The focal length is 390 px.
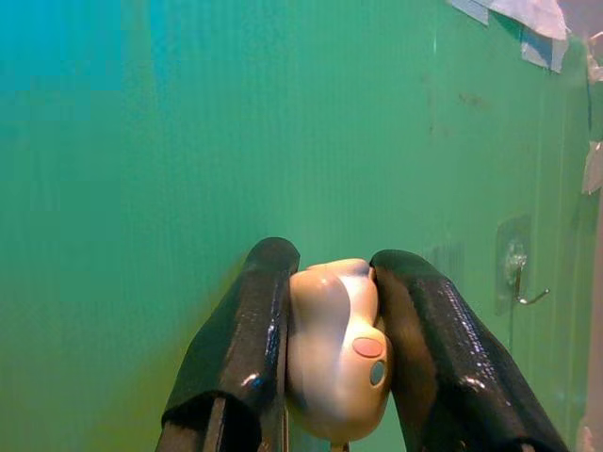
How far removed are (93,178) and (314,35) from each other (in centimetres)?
7.4

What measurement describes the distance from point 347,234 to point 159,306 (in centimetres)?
6.6

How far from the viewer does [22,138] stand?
0.073m

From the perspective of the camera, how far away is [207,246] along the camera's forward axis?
0.324ft

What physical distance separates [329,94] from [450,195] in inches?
3.36

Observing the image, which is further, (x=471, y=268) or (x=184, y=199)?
(x=471, y=268)

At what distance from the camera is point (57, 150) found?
77 millimetres

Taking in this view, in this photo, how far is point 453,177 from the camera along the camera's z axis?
175 mm

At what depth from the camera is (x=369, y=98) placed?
0.132 meters

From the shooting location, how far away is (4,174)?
0.235 feet

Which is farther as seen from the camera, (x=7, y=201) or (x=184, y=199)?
(x=184, y=199)

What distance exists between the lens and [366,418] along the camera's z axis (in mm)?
74

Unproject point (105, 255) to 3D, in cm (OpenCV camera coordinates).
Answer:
(-4.4, 0.7, 8.4)

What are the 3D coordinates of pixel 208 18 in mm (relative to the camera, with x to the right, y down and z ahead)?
(-23, -50, 93)

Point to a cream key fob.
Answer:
(336, 348)

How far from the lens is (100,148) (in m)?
0.081

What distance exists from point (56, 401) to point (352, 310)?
0.066m

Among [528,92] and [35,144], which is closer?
[35,144]
